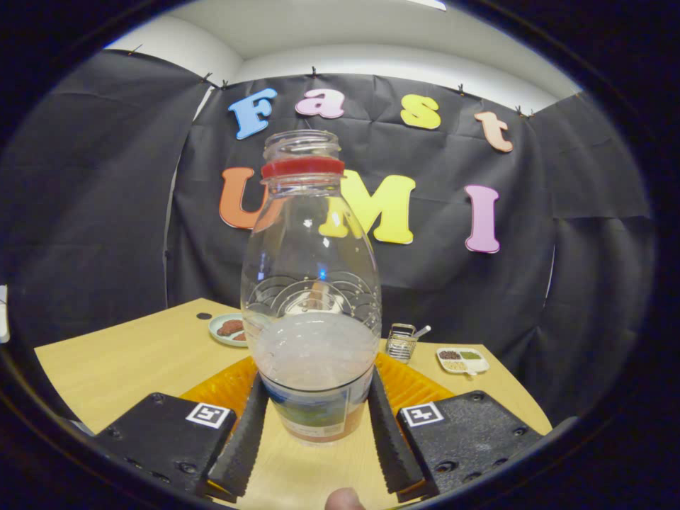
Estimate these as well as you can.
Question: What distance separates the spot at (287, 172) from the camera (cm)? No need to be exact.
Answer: around 9 cm

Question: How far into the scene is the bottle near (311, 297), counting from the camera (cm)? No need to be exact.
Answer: around 8 cm

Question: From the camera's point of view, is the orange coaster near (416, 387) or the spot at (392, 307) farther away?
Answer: the spot at (392, 307)

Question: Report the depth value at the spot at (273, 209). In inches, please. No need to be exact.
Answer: around 4 in

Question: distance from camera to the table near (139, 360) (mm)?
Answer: around 326 mm

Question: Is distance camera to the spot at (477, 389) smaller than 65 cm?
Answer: yes

